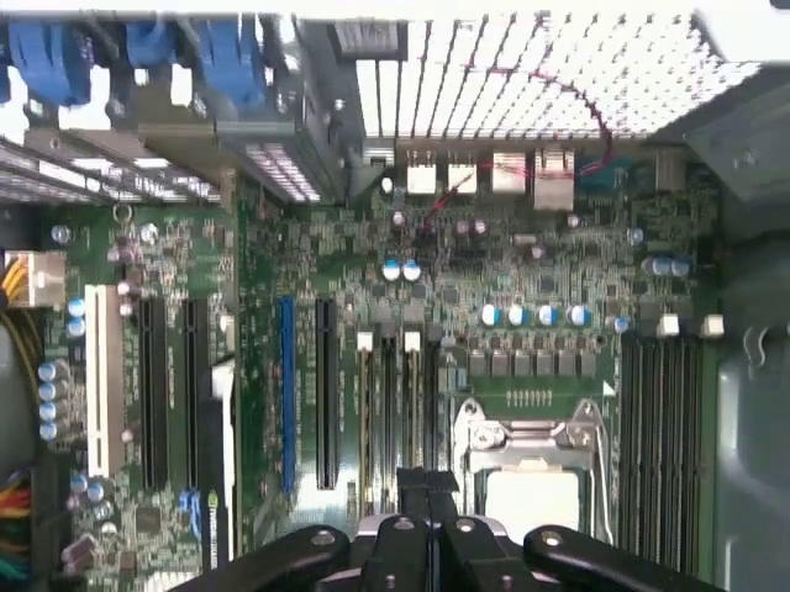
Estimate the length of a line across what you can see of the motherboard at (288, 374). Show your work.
Real size: about 31.6 cm
Edge pixels: (42, 383), (715, 361)
Apparent size = sqrt((715 - 42)^2 + (383 - 361)^2) = 673 px
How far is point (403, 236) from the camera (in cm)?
23.0
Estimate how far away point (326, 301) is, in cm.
22.3
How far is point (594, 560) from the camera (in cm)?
9.8
